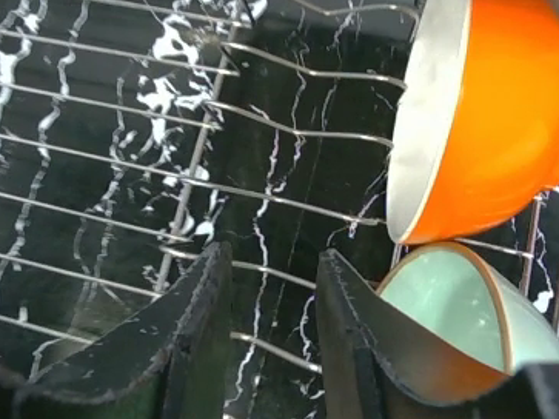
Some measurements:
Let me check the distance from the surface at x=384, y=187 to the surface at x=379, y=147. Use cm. 2.3
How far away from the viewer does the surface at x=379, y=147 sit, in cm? 33.2
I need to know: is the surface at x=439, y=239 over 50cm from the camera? nope
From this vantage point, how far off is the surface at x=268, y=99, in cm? 34.1
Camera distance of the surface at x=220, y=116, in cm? 34.1
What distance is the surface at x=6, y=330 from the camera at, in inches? 12.7
